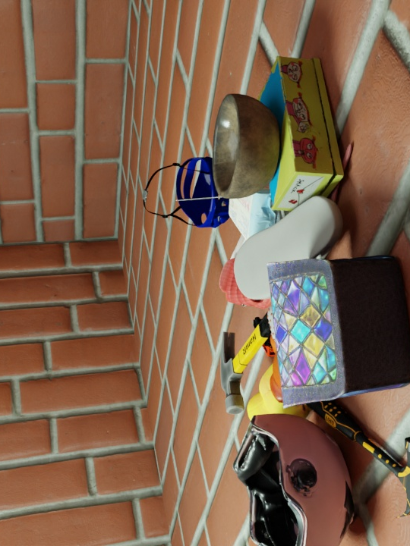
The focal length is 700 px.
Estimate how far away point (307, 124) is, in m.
1.055
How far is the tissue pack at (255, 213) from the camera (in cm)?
128.4
